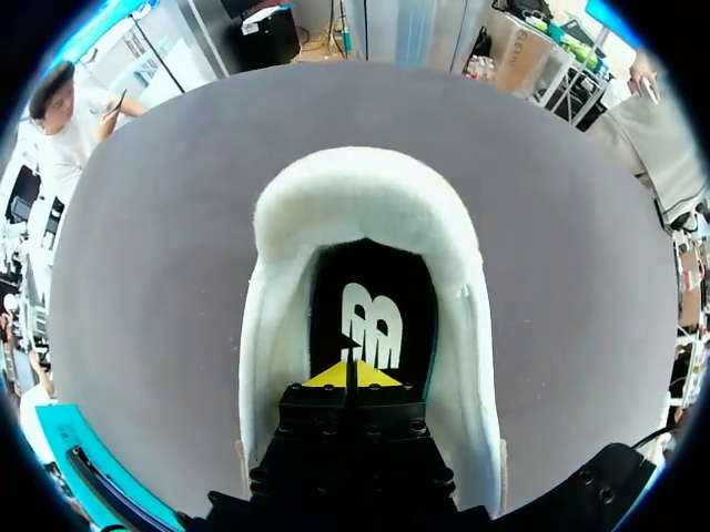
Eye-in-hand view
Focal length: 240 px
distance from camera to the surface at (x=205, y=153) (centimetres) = 19.3
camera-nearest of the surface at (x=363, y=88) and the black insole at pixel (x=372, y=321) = black insole at pixel (x=372, y=321)
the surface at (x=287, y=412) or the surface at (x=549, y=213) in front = surface at (x=287, y=412)
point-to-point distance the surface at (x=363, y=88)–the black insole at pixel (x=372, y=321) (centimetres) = 24.2
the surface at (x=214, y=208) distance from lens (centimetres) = 17.6
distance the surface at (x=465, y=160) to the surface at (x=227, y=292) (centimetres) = 22.4
